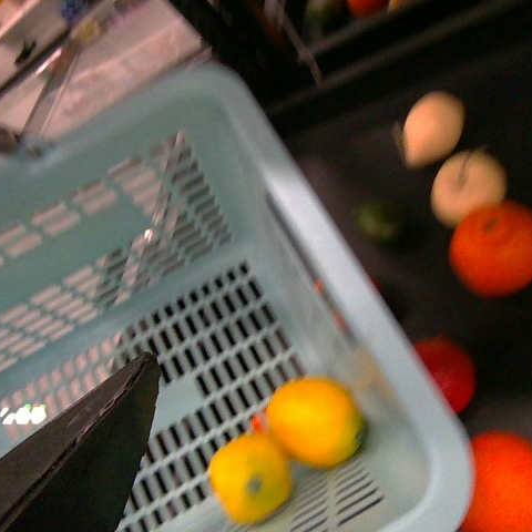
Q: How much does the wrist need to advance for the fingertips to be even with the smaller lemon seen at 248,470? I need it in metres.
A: Approximately 0.119 metres
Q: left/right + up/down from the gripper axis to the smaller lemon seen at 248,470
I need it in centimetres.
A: 5.0 centimetres left and 20.3 centimetres down
